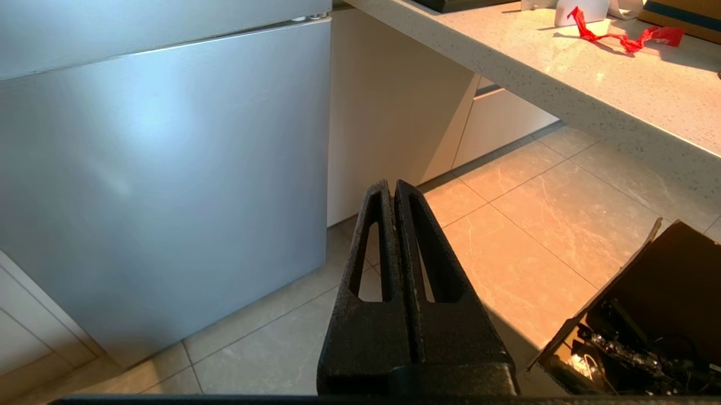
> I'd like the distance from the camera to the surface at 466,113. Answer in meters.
1.245 meters
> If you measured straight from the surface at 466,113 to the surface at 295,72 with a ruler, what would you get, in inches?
29.3 inches
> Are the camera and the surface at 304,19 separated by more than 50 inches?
No
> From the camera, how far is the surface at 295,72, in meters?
0.684 meters
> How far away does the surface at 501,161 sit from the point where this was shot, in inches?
64.6 inches
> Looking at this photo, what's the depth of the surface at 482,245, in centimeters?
131.8 centimeters
